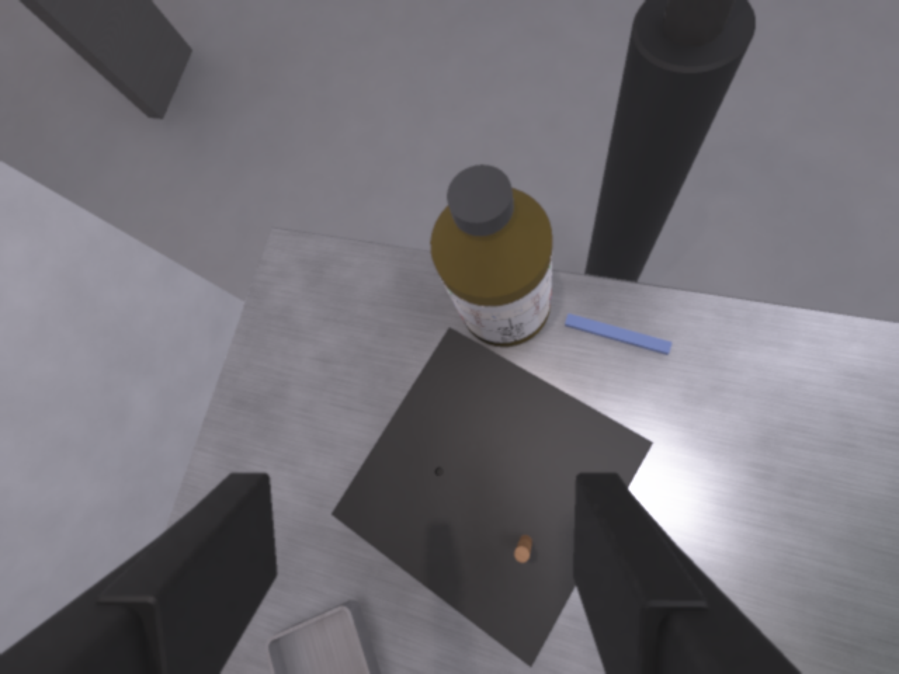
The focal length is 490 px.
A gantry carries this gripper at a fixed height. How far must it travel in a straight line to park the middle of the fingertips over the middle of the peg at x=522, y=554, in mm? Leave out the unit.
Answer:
30
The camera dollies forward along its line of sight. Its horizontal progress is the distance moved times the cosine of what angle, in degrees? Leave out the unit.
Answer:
71
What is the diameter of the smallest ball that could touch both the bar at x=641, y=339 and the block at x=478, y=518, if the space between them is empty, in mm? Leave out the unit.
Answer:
47
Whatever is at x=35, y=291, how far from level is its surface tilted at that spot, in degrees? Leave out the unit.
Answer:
90
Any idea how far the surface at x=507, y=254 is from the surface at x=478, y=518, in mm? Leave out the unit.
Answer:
165
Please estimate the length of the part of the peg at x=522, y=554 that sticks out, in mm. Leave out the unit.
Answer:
52
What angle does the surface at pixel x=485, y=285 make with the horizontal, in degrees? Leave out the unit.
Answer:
56
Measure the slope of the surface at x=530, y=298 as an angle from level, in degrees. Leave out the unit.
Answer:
90
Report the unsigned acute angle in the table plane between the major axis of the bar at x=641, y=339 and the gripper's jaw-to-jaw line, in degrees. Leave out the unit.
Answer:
20
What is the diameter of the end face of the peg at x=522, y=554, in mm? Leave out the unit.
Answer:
7
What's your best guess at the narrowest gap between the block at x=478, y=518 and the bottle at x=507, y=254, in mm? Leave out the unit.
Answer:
7
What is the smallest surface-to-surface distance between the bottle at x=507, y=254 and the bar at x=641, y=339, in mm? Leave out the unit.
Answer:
13
